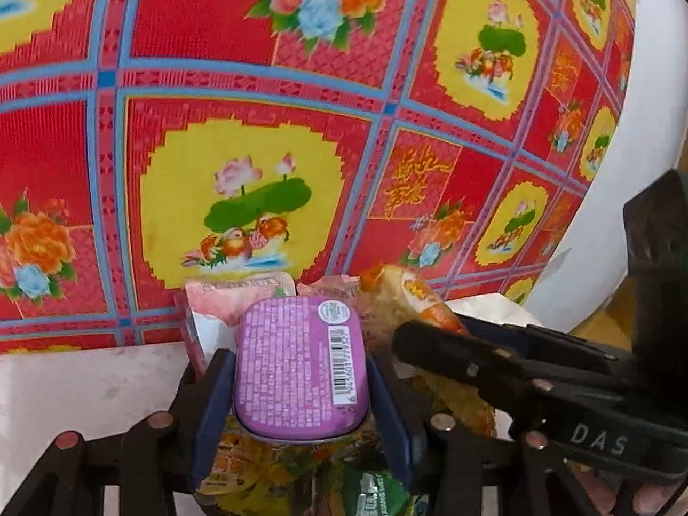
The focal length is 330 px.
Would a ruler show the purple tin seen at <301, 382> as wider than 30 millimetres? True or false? true
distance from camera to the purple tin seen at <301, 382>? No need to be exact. approx. 10 centimetres
